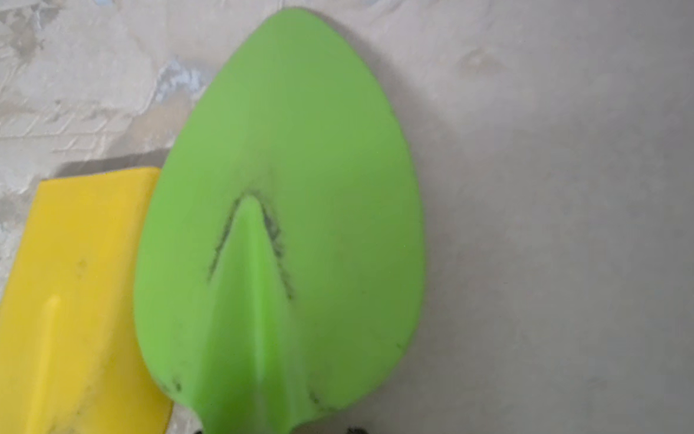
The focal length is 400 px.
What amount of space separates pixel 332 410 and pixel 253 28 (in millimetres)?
101

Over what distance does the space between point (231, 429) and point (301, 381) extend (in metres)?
0.018

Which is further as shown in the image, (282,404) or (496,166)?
(496,166)

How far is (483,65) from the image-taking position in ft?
0.352

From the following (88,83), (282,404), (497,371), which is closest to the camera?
(282,404)

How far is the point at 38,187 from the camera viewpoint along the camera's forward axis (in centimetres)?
11.4

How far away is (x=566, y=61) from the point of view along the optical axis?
0.342ft

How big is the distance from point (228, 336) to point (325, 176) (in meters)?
0.038

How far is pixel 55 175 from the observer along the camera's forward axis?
0.404ft

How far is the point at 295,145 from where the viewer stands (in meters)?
0.091

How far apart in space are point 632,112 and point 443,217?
0.044m

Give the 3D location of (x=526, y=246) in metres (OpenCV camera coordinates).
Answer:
(0.040, 0.007, 0.099)

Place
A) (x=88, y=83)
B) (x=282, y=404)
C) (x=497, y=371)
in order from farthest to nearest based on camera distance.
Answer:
(x=88, y=83) → (x=497, y=371) → (x=282, y=404)

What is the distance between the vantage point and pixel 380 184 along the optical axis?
8.8cm

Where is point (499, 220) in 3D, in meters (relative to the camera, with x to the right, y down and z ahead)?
(0.035, 0.001, 0.101)

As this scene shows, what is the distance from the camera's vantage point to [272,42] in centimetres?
11.0

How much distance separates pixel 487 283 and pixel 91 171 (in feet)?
0.402

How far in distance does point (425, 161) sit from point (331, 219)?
0.111ft

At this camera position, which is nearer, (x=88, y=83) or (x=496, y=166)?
(x=496, y=166)

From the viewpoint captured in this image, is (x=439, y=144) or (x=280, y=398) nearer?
(x=280, y=398)

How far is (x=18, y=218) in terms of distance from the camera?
0.123 metres

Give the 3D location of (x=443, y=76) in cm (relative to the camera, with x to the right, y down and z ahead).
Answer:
(2.3, -3.3, 10.8)

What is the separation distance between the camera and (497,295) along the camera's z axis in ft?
0.324
